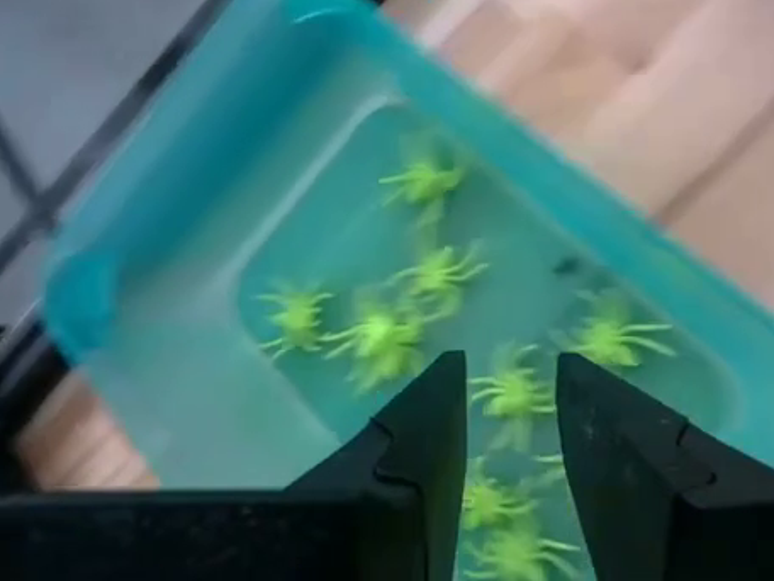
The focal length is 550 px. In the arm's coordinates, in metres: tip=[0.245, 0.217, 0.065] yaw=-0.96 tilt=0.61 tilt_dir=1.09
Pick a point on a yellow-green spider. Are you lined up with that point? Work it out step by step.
Yellow-green spider: pixel (294, 316)
Where the gripper would land if lowered vertically: (563, 379)
Offset right in the image ≈ -0.097 m
Offset up in the image ≈ 0.023 m
Image right, in the arm's axes = (cos(yaw), sin(yaw)) = (cos(-0.96), sin(-0.96)) = (0.574, -0.819)
Image up, in the arm's axes = (-sin(yaw), cos(yaw)) = (0.819, 0.574)
Move = offset right × image right + offset up × image up = -0.097 × (0.574, -0.819) + 0.023 × (0.819, 0.574) = (-0.037, 0.093) m
Target = tip + move = (0.245, 0.217) + (-0.037, 0.093) = (0.208, 0.310) m
Distance to move = √((-0.037)² + 0.093²) = 0.100 m
Lined up (within 0.02 m)? 0.100 ≥ 0.02, so no
